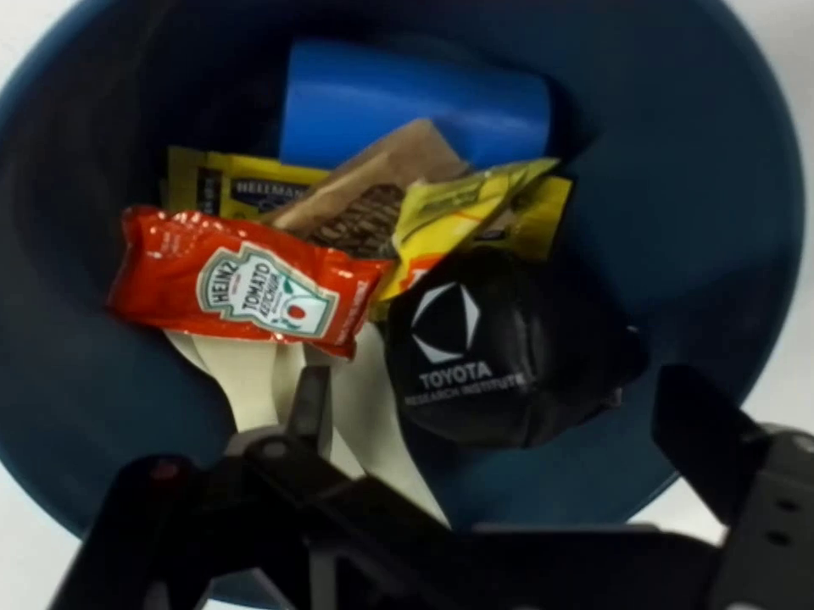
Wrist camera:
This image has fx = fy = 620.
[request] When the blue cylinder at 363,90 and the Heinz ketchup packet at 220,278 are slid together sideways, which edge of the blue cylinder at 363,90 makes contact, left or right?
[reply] Left.
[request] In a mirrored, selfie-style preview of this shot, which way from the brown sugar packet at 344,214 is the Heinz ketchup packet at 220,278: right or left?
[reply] Right.
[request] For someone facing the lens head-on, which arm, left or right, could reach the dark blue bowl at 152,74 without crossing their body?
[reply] Right.
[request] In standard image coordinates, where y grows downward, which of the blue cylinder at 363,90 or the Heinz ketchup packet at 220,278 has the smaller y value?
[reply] The blue cylinder.
